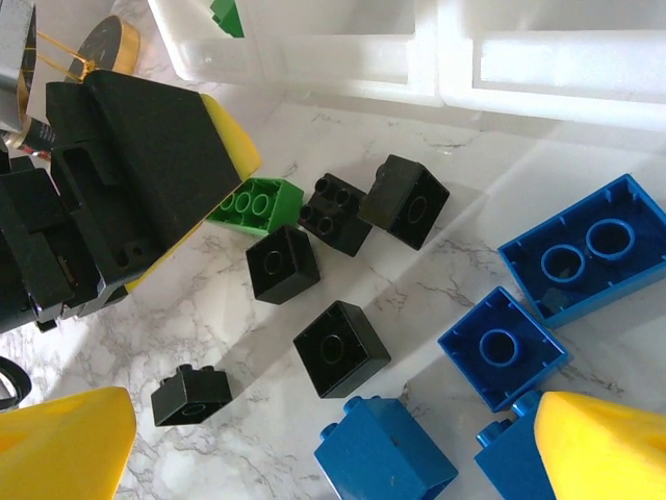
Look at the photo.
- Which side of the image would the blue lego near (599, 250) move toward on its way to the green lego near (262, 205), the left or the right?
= left
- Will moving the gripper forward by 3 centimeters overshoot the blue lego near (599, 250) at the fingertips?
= no
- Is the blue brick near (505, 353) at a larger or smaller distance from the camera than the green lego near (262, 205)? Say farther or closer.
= closer
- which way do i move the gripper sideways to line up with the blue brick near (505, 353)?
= right
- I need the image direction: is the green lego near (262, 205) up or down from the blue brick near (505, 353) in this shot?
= up
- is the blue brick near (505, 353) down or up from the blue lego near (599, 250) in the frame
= down
